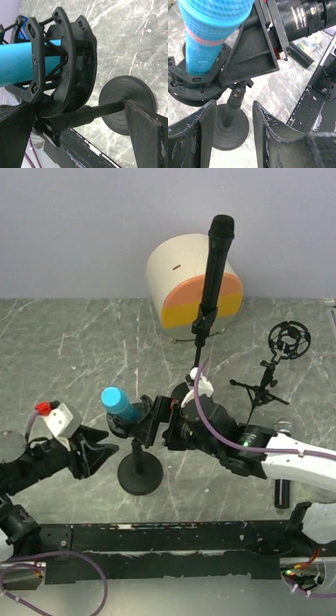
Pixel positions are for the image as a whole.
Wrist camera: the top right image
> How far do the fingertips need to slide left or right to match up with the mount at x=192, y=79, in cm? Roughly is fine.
left by 5
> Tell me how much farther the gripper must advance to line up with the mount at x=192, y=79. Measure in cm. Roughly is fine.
4
